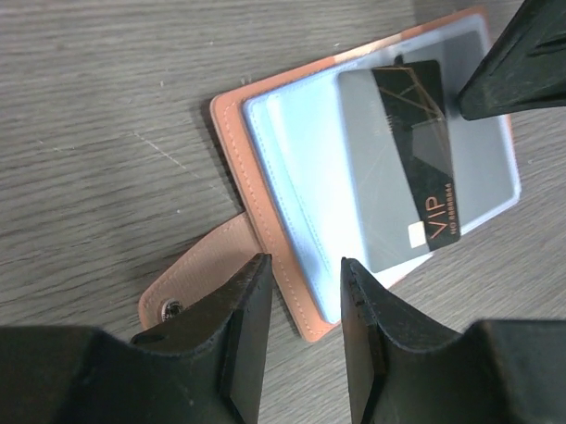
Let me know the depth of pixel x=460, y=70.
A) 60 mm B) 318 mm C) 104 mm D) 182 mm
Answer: D
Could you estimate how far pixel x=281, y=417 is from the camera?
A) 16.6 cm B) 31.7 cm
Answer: A
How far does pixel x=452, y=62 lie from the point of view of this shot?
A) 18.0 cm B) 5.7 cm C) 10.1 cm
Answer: A
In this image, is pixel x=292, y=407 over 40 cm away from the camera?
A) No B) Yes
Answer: A
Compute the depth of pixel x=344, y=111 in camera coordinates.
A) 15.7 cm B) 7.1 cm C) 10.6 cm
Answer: A
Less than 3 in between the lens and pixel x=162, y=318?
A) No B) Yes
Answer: A
